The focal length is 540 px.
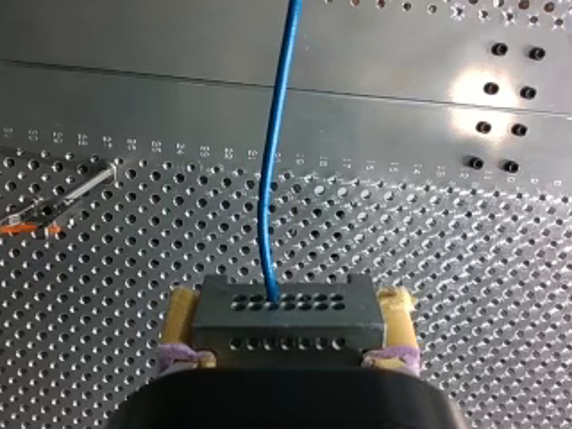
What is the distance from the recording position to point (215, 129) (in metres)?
0.448

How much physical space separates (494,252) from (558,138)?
0.110 metres

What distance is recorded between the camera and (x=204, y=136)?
450 millimetres

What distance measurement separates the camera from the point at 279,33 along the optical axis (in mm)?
427

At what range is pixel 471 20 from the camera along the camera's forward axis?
1.398ft

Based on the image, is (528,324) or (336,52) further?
(528,324)

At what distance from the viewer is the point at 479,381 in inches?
20.54

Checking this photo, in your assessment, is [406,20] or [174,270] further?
[174,270]

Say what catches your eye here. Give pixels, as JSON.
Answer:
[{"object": "thin blue cable", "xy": [265, 206]}, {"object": "dark grey block connector", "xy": [285, 324]}]

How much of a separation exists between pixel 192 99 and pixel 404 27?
0.583 feet

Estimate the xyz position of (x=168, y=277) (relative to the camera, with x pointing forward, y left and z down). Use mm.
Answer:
(485, 106, 58)

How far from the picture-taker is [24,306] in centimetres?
49.0

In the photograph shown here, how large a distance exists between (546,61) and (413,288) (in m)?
0.218

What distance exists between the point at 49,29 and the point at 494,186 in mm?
385

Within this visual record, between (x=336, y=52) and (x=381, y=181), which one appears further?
(x=381, y=181)

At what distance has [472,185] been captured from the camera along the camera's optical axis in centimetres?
46.5

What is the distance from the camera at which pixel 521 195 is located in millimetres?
469

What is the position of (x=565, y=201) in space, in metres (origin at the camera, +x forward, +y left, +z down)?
(0.471, -0.243, -0.011)
